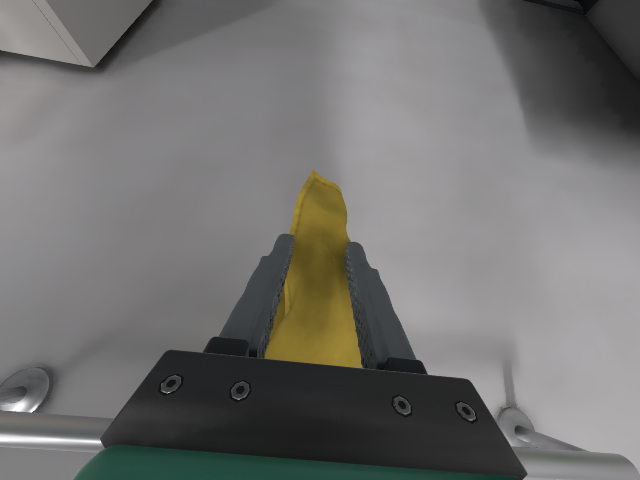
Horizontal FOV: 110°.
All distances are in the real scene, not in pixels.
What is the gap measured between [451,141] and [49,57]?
66.3cm

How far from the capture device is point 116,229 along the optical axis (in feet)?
0.874

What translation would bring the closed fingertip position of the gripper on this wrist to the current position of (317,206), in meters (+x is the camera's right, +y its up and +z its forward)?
(-0.002, 0.034, 0.016)

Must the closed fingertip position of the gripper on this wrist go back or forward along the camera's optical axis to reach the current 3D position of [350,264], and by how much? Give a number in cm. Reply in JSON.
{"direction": "back", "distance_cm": 2.6}

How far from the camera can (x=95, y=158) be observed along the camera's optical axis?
0.987ft

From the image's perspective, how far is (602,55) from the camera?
0.646 m

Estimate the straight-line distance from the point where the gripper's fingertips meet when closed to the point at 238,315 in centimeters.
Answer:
9.2

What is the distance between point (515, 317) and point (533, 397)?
0.281 feet

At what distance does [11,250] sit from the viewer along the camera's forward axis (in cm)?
24.3

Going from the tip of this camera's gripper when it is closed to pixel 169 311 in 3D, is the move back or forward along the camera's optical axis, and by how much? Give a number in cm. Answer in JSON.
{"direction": "forward", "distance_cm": 7.0}

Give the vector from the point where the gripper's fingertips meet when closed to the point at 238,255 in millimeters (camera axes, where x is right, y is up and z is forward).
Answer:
(-99, -13, 104)

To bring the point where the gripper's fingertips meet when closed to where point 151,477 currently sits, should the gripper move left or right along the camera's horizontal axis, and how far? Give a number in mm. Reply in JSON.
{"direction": "left", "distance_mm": 26}

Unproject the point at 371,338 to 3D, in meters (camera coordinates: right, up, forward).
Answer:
(0.019, -0.037, 0.083)

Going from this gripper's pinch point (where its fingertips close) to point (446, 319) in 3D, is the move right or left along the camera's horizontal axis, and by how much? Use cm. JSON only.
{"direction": "right", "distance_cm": 15.5}

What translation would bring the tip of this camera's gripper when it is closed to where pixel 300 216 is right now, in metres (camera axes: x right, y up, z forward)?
(-0.016, 0.026, 0.020)

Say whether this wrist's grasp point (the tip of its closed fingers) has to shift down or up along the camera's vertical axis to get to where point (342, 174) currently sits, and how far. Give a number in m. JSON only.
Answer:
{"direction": "up", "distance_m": 0.107}

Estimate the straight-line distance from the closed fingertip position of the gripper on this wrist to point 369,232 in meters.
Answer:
0.158

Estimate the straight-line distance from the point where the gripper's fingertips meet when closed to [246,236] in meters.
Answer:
0.148

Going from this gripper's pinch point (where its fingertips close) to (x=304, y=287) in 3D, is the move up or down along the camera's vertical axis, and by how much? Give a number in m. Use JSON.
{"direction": "down", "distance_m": 0.026}

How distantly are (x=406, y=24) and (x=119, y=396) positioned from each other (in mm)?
878
